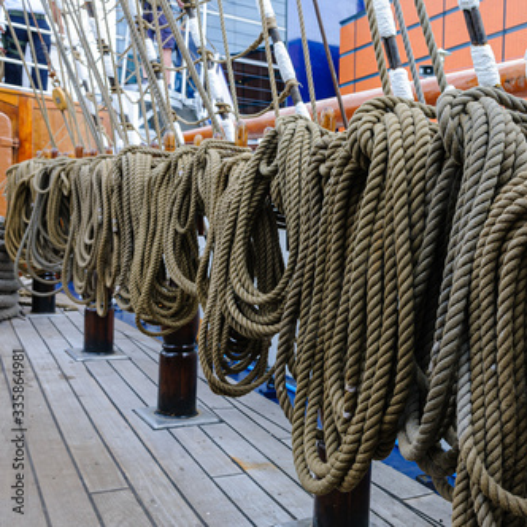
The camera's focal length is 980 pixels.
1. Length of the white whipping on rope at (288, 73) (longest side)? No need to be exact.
26 centimeters.
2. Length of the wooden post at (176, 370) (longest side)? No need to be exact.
101 centimeters.
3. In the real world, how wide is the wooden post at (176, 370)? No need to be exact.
12 centimeters.
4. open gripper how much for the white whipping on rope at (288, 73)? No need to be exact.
4 centimeters.
